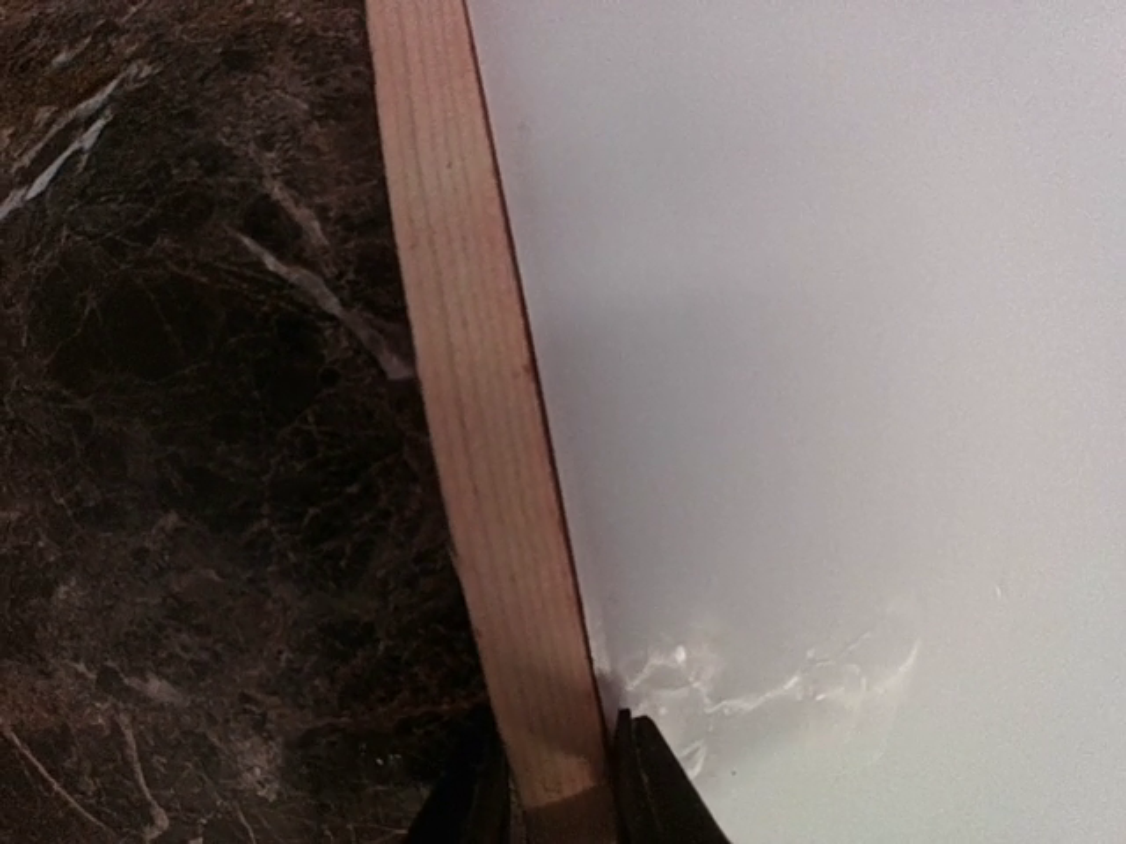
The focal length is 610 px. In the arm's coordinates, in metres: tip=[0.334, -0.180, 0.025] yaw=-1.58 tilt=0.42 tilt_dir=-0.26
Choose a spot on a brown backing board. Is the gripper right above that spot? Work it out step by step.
Brown backing board: at (447, 203)
Spot straight below the gripper: (562, 743)
Offset right in the picture ≈ -0.017 m
Offset up in the picture ≈ 0.087 m
Picture right, in the arm's axes = (cos(yaw), sin(yaw)) = (cos(-1.58), sin(-1.58)) = (-0.009, -1.000)
Picture up, in the arm's axes = (-sin(yaw), cos(yaw)) = (1.000, -0.009)
Move = offset right × picture right + offset up × picture up = -0.017 × (-0.009, -1.000) + 0.087 × (1.000, -0.009) = (0.087, 0.016) m
New position = tip + move = (0.334, -0.180) + (0.087, 0.016) = (0.421, -0.164) m
Distance to move = √(0.087² + 0.016²) = 0.088 m
Lined up (within 0.02 m)? 0.088 ≥ 0.02, so no
